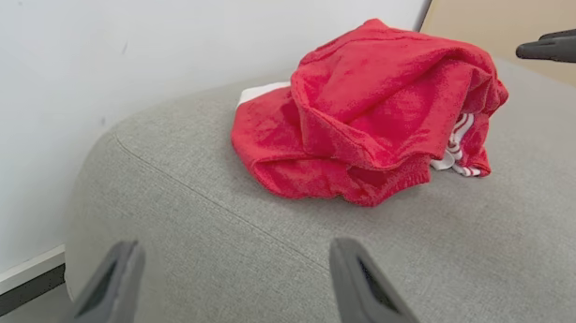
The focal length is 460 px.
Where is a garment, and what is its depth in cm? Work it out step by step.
Position in the image: (393, 96)
Edge pixels: (236, 149), (497, 78)
Size in pixels = √((497 - 236)² + (149 - 78)²) = 270 px
Actual size ≈ 21.7 cm
Distance = focal length · actual size / size in pixels = 460 · 21.7 / 270 = 37.0 cm
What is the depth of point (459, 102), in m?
0.345
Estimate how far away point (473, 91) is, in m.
0.367
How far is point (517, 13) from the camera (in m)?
1.275
